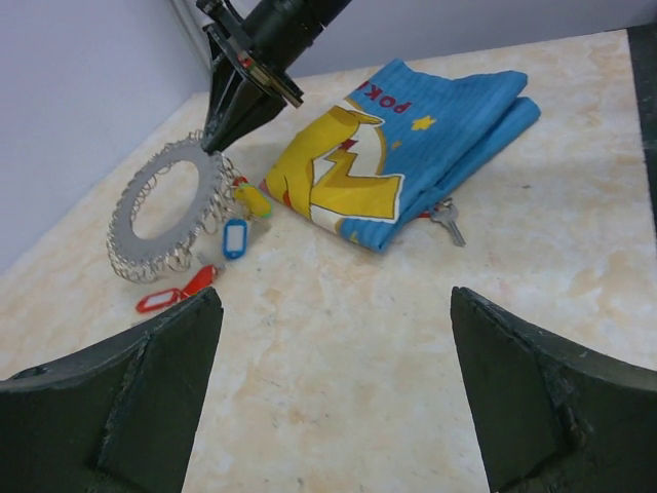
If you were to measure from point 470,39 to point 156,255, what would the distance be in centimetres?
54.2

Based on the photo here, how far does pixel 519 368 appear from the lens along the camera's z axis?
0.308 ft

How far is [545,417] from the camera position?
0.082m

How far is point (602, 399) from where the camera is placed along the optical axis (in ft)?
0.212

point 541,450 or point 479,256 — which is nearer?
point 541,450

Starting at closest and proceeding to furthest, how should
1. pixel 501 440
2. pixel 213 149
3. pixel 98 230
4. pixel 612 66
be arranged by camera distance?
pixel 501 440 → pixel 213 149 → pixel 612 66 → pixel 98 230

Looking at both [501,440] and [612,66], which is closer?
[501,440]

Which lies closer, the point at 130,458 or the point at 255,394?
the point at 130,458

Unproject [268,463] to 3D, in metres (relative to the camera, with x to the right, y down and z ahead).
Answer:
(-0.041, 0.137, 0.251)

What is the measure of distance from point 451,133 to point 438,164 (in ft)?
0.145

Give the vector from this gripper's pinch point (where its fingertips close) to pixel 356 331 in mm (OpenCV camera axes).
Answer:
(16, 43, 149)

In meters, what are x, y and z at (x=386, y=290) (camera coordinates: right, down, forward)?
(0.041, 0.034, 0.316)

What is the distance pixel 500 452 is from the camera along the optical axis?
10.5 cm

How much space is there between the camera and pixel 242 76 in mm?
349

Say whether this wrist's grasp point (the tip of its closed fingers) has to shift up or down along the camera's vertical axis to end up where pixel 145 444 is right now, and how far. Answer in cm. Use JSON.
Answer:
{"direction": "down", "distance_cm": 2.6}

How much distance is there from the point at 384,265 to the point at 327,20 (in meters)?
0.224

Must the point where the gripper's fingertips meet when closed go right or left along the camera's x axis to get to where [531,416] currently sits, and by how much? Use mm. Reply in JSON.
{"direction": "right", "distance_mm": 43}

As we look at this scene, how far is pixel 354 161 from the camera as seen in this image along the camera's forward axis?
407 millimetres

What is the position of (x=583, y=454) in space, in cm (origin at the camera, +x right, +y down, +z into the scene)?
(4.4, 3.6, 7.0)

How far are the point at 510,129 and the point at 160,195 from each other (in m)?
0.436

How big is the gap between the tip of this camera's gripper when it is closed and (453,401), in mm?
140

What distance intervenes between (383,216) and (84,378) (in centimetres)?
27.8

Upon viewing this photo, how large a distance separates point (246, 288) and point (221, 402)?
0.349 feet

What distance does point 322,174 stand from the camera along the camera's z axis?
1.336ft

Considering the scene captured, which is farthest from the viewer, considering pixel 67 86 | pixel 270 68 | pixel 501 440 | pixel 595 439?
pixel 67 86

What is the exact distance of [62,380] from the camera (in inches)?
2.66

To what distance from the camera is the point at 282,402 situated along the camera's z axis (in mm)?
278
